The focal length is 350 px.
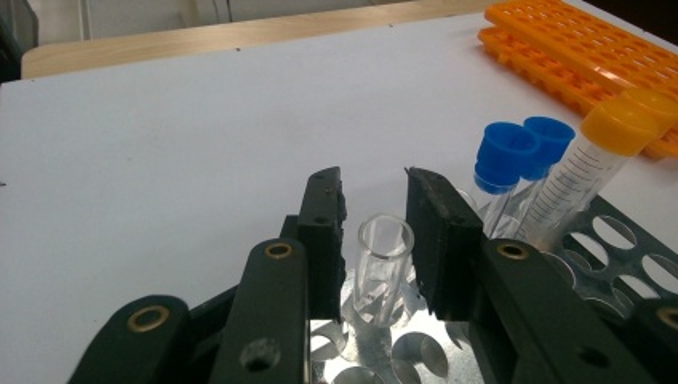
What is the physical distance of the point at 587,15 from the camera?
41.4 centimetres

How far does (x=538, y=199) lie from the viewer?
15.1 centimetres

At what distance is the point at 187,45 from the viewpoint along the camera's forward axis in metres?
0.399

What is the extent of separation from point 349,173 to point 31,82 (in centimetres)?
28.2

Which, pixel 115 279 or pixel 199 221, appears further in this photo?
pixel 199 221

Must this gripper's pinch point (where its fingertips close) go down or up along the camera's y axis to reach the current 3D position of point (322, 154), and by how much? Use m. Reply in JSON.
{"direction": "up", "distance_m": 0.032}

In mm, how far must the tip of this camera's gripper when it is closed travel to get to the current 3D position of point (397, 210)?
142

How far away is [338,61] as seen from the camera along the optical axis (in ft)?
1.229

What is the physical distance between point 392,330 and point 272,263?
0.066 m

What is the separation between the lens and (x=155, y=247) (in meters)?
0.208

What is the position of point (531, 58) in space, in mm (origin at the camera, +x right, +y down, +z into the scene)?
(212, -147, 380)

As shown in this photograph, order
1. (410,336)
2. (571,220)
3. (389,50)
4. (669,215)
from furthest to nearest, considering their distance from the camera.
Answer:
1. (389,50)
2. (669,215)
3. (571,220)
4. (410,336)

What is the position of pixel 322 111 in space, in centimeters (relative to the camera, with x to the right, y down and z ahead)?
(-1.5, -7.3, 31.4)

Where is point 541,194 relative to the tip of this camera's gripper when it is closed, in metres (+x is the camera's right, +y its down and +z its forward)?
(0.078, -0.001, 0.038)

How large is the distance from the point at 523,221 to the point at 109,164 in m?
0.264

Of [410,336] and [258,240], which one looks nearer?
[410,336]

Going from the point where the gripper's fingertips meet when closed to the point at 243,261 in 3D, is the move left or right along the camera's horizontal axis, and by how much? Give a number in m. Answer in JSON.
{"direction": "left", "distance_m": 0.067}

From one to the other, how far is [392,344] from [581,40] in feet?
1.317

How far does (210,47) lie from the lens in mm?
401

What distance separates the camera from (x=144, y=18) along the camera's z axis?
181.4 cm

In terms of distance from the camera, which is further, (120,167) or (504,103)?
(504,103)

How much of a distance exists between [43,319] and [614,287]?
264mm

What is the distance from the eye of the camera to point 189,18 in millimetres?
1517

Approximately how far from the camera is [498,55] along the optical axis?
407 millimetres

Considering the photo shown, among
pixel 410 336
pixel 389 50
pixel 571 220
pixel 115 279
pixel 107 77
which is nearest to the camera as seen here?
pixel 410 336

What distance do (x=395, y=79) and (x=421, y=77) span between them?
0.101ft

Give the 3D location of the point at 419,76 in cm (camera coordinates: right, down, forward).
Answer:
(8.7, -12.5, 37.4)
